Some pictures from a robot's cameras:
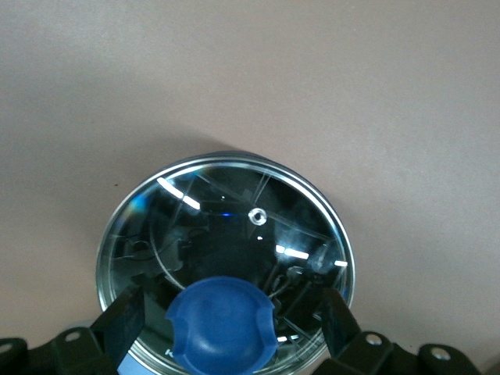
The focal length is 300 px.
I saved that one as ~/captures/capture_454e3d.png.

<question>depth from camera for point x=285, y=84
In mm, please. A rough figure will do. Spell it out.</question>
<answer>Two hundred fifty-four millimetres.</answer>
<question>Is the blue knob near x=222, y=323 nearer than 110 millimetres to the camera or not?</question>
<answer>No.</answer>
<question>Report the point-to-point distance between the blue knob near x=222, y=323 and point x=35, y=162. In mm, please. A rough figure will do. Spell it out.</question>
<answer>Two hundred twenty-three millimetres.</answer>
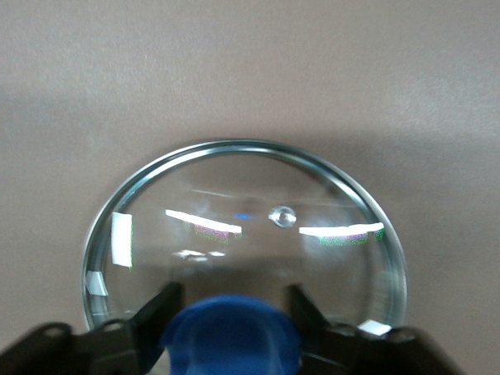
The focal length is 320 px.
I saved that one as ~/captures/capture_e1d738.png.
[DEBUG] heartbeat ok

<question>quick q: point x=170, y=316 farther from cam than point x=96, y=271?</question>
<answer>No.</answer>
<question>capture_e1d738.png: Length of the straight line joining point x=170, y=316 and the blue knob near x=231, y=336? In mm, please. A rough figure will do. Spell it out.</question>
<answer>Twenty-nine millimetres.</answer>
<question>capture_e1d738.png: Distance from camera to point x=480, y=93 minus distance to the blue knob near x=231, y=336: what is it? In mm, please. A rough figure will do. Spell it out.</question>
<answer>Thirty-nine millimetres.</answer>
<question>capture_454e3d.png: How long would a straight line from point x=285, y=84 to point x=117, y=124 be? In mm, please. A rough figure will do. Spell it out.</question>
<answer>One hundred forty-six millimetres.</answer>
